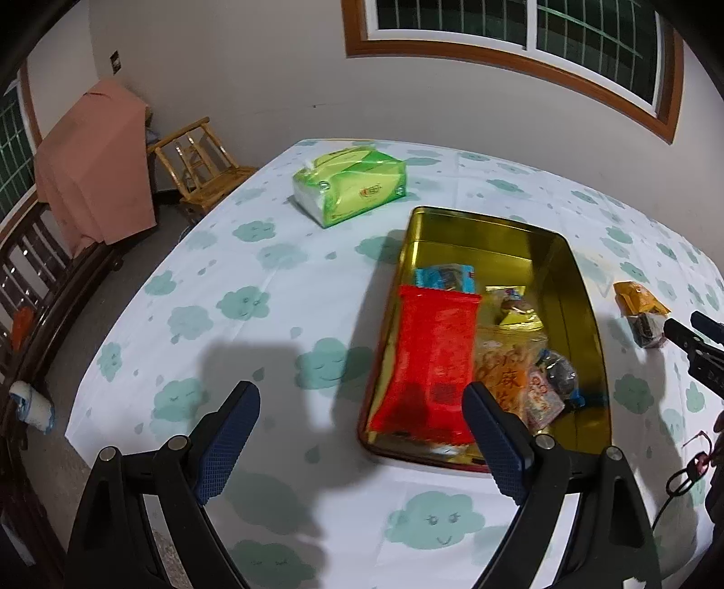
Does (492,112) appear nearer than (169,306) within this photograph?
No

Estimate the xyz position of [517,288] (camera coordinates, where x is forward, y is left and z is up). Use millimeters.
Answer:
(242, -153, 19)

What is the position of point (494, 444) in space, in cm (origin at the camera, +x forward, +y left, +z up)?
(7.6, -4.4, -4.5)

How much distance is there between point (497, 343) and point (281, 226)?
29.5 cm

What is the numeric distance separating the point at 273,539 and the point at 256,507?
1.08 inches

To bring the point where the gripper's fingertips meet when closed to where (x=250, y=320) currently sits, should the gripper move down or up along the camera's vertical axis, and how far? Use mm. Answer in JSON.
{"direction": "up", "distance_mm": 23}

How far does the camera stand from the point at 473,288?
0.774 feet

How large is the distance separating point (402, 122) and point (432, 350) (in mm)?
1176

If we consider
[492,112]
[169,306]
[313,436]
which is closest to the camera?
[313,436]

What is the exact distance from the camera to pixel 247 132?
1207 mm

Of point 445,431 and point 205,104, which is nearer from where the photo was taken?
point 445,431

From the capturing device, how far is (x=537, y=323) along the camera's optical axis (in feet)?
0.687

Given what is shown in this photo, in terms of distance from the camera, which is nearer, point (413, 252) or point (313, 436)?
point (313, 436)

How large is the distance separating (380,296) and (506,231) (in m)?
0.153

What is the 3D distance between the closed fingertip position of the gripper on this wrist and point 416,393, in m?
0.041

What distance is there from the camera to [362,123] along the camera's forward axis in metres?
1.053

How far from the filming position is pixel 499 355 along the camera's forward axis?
177mm

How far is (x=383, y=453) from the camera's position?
0.447ft

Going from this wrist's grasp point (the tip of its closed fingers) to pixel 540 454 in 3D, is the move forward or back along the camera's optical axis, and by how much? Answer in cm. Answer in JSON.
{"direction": "back", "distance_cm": 7.1}

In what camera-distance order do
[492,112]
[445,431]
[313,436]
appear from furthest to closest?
[492,112]
[313,436]
[445,431]

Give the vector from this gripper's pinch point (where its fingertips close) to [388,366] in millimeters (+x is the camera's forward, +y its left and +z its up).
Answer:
(39, -17, -1)

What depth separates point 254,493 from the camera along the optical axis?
16.0cm

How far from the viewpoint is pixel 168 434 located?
186 millimetres

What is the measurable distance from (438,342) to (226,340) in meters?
0.193

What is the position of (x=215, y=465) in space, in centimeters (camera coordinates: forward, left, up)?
(6.5, 4.3, -4.7)

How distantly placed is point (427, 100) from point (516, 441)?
123.6 cm

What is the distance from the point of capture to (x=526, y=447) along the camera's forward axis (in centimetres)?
6.4
